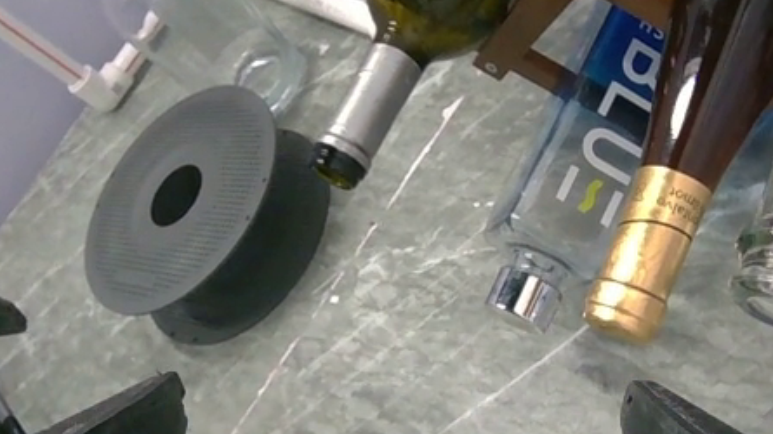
From the camera's view, if the gripper moved a little leftward, would the space between it and the brown bottle at (744,7) get smaller or larger?
=> Larger.
Were the brown bottle at (744,7) exchanged with an item placed at the very middle of the picture, in which direction, left or right, would the item be carried?
=> Right.
